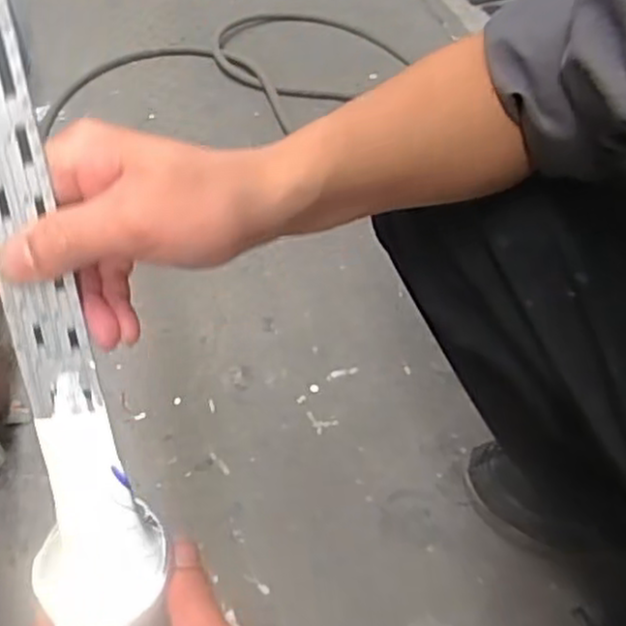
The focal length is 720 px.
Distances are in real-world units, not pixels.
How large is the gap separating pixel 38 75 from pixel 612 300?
43.12 inches

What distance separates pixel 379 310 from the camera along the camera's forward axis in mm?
891

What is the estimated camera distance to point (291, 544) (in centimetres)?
73.9

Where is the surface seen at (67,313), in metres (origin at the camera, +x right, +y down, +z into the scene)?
(-0.108, 0.000, 0.308)

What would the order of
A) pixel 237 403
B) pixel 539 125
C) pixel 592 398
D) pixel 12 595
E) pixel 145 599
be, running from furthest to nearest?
pixel 237 403, pixel 12 595, pixel 592 398, pixel 539 125, pixel 145 599

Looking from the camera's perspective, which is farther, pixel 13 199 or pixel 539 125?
pixel 539 125

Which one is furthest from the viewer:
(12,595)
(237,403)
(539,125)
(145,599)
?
(237,403)

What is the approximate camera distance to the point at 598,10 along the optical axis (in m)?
0.366

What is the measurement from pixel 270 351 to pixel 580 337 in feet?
1.441

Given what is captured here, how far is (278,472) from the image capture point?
78.3 cm

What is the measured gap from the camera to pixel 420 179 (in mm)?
394

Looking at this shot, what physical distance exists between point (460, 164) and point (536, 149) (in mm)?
47

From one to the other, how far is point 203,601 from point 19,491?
0.474 meters

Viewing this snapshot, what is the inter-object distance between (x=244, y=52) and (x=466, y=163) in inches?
35.20

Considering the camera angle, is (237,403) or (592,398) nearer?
(592,398)

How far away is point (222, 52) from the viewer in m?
1.197

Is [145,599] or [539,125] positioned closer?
[145,599]

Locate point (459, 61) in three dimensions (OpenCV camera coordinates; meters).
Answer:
(0.083, -0.146, 0.415)

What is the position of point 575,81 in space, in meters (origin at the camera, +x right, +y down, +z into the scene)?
(0.131, -0.119, 0.375)

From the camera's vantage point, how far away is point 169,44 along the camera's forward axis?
128.8 centimetres

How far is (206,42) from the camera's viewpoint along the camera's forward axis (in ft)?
4.121

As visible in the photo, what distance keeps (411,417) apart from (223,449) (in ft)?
0.675

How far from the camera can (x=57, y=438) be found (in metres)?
0.326
